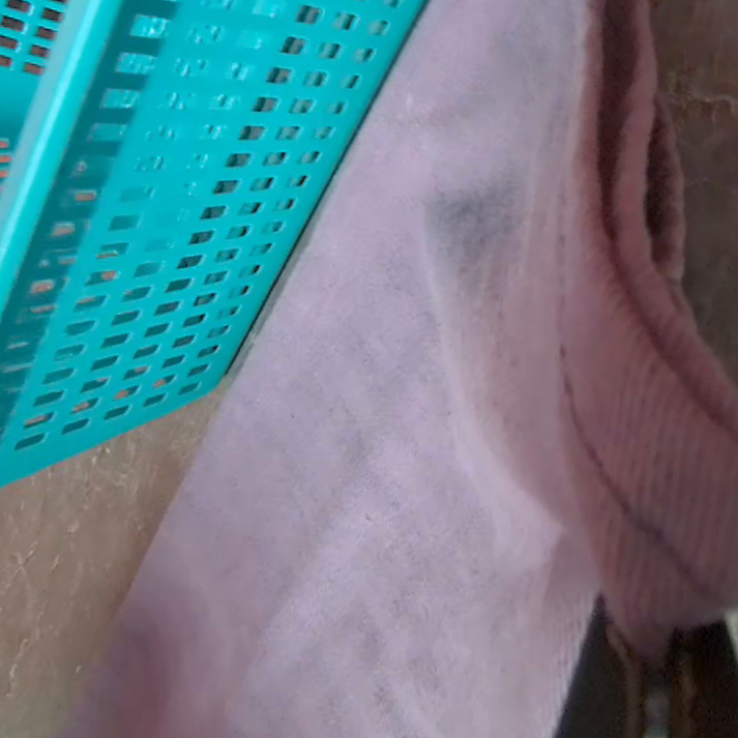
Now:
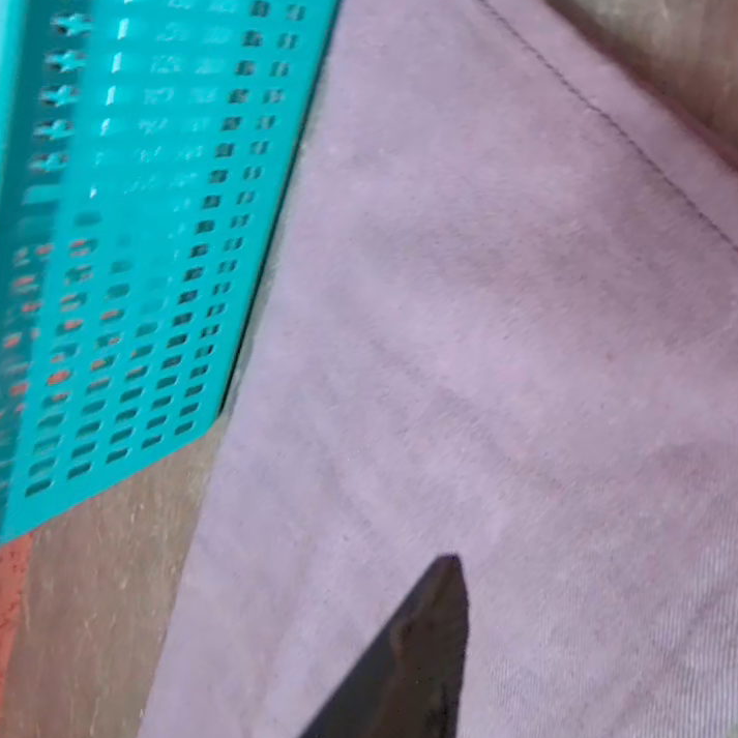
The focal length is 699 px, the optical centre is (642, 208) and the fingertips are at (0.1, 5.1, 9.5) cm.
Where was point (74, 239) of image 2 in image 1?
[128, 180]
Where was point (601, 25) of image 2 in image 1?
out of view
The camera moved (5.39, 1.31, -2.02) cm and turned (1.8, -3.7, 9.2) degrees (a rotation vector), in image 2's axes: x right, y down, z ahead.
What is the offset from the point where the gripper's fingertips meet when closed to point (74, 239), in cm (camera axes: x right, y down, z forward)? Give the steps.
Same point in image 1: (128, 180)
Lens distortion: small
Without the rotation = (128, 180) rotated by (-1.8, 3.7, -9.2) degrees = (198, 278)
Parallax in x = 198 - 74 = 124 px
Pixels from centre = 198 - 642 = -444 px
Depth = (focal length × move right - pixels from centre × move ahead) / parallax = (699 × 5.39 - (-444) × (-2.02)) / 124 = (3767.61 - 896.88) / 124 = 2870.73 / 124 = 23.2 cm
Right of the camera = (x - centre x) × depth / focal length = (74 - 642) × 23.2 / 699 = -18.9 cm
Down from the camera = (y - centre y) × depth / focal length = (239 - 208) × 23.2 / 699 = 1.0 cm
From the fingertips = (right, down, depth) - fingertips = (-18.9, 1.0, 23.2) - (0.1, 5.1, 9.5) = (-19.0, -4.1, 13.7) cm
Between the fingers? no
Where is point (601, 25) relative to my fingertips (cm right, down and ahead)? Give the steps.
Same point in image 1: out of view, so can't triangulate
Estimated depth ≈ 19.3 cm
Right of the camera ≈ -1.1 cm
Down from the camera ≈ -4.7 cm
From the fingertips = (right, down, depth) - fingertips = (-1.1, -4.7, 19.3) - (0.1, 5.1, 9.5) = (-1.2, -9.8, 9.8) cm
Between the fingers? no
